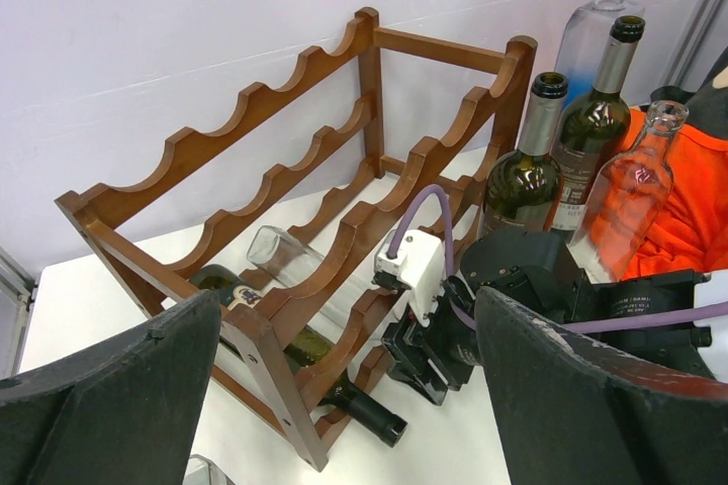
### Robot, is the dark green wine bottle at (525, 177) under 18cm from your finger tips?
no

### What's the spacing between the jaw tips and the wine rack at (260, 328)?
About 11.8cm.

